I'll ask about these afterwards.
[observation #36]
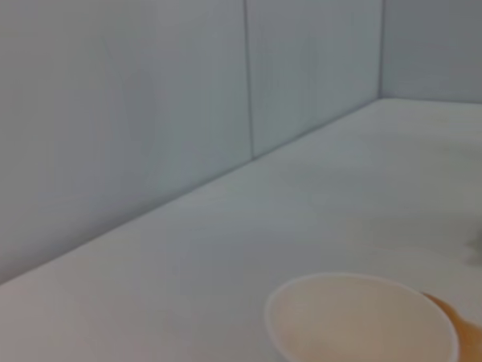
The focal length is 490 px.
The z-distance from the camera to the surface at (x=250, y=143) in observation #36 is 63 cm.
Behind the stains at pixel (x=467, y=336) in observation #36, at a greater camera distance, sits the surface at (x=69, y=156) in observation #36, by 12 cm.
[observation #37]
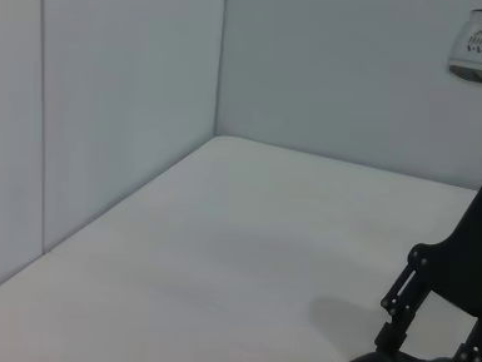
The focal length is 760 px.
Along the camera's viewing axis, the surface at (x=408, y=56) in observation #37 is 93 cm out.
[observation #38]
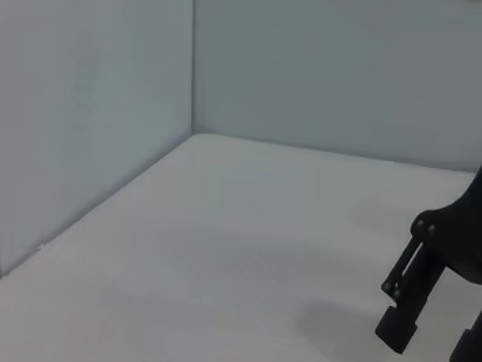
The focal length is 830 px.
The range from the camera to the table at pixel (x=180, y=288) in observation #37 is 68 cm.
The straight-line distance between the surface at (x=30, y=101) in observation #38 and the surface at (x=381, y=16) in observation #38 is 41 cm.
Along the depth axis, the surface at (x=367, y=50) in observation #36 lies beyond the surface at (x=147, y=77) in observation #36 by 38 cm.
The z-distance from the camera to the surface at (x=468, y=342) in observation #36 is 30 cm.
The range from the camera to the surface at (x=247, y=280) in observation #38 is 70 cm.
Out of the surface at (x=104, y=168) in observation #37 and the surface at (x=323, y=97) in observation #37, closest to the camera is the surface at (x=104, y=168) in observation #37.
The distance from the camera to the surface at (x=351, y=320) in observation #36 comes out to 32 cm.
